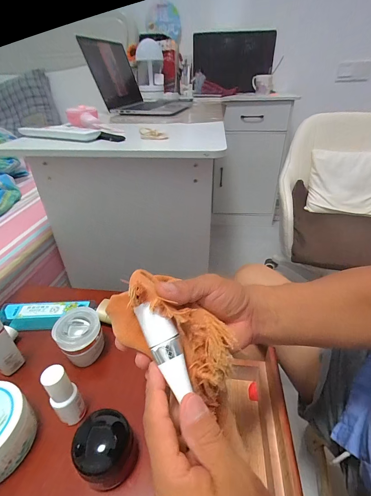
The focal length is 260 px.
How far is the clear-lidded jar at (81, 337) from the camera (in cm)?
39.8
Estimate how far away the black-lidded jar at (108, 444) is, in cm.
29.0
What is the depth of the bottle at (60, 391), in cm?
31.6
